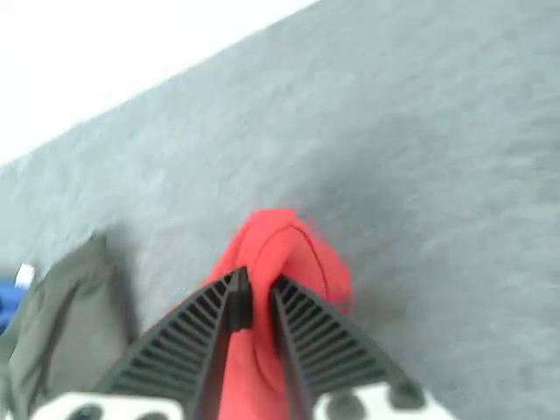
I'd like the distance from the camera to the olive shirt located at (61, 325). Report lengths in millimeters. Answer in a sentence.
Measured from the camera, the olive shirt located at (61, 325) is 323 millimeters away.
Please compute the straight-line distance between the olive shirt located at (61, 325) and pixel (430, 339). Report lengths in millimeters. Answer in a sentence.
The 3D distance between the olive shirt located at (61, 325) and pixel (430, 339) comes to 297 millimeters.
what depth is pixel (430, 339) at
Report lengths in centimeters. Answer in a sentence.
From the lens, pixel (430, 339) is about 31.3 centimeters away.
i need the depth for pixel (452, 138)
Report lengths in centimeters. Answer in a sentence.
The range from the camera to pixel (452, 138) is 36.2 centimeters.
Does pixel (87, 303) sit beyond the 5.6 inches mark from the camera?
yep
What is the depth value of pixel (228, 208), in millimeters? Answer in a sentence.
The distance between the lens and pixel (228, 208) is 382 millimeters.
